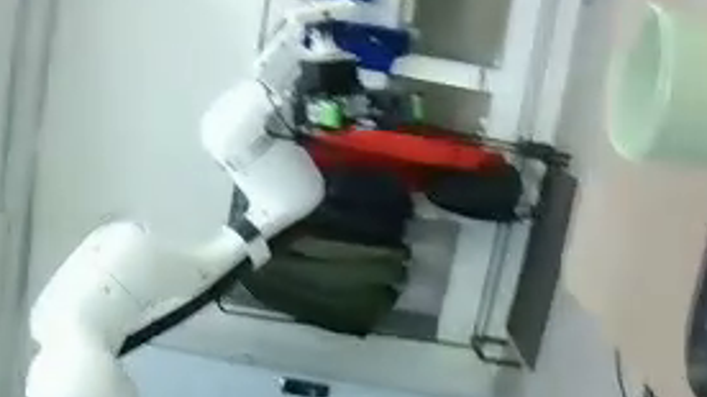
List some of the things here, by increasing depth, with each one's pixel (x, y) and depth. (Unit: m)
- red garment: [418, 160]; 4.135 m
- blue cloth: [372, 47]; 4.255 m

